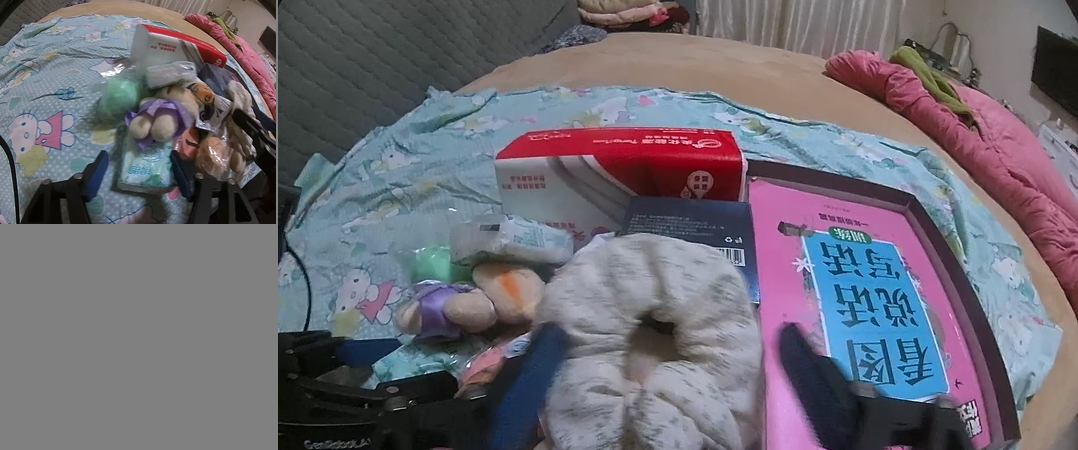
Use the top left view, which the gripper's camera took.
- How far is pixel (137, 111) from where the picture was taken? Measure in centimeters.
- 12.9 cm
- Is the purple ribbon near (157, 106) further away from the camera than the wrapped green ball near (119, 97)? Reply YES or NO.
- NO
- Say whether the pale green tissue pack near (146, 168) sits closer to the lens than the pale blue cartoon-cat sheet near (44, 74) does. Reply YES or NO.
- YES
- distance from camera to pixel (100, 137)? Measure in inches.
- 4.8 in
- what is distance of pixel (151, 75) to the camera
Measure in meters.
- 0.116 m
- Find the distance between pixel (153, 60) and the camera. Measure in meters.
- 0.159 m
